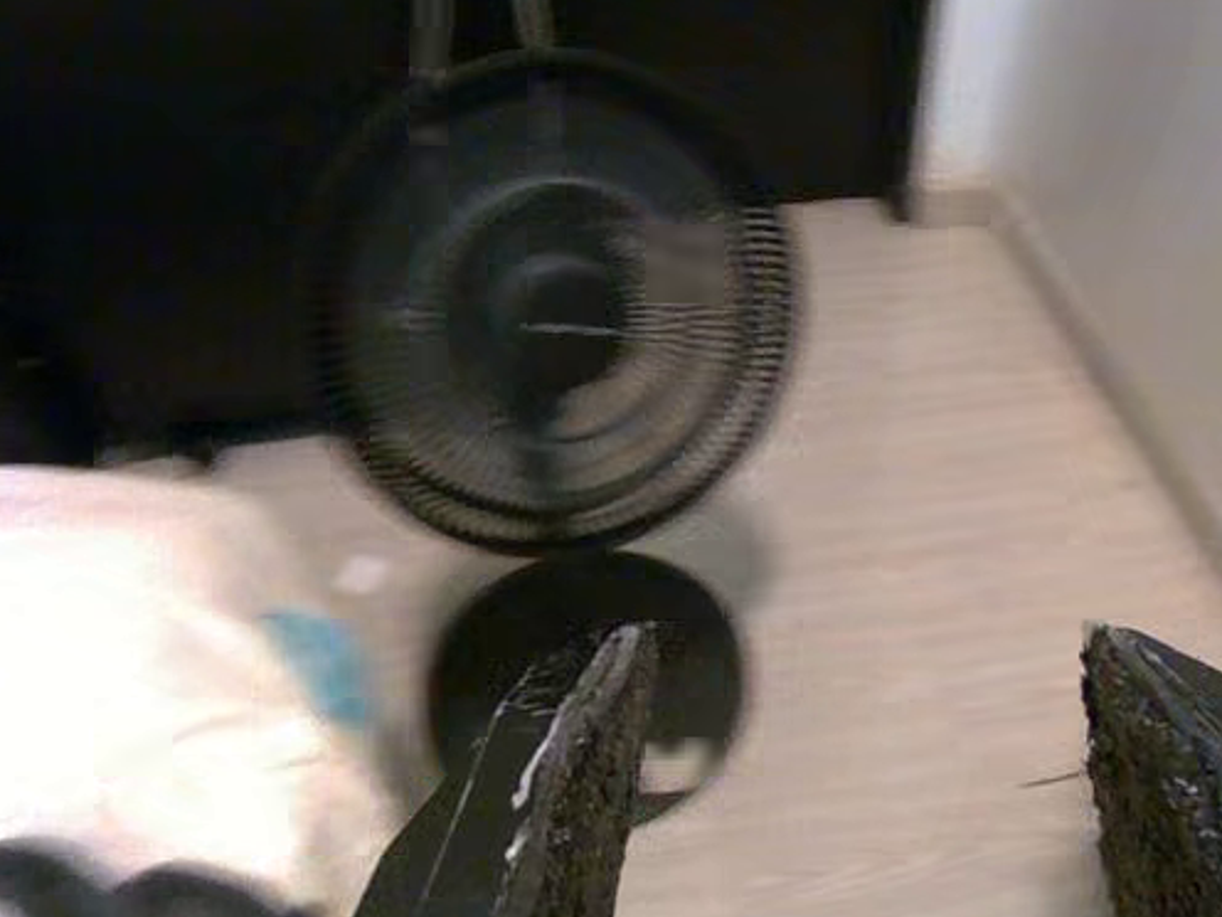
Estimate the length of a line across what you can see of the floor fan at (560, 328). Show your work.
Physical size ≈ 31.3 cm
Edge pixels: (316, 349), (793, 310)
Apparent size = √((793 − 316)² + (349 − 310)²) = 479 px
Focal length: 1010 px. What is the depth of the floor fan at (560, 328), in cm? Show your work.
Depth = focal length × physical size ÷ apparent size = 1010 × 31.3 ÷ 479 = 66.0 cm
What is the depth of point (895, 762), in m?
0.943
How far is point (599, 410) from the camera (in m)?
0.688
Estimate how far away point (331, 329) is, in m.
0.598
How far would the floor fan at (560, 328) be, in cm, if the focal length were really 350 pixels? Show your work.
Depth = focal length × physical size ÷ apparent size = 350 × 31.3 ÷ 479 = 22.9 cm
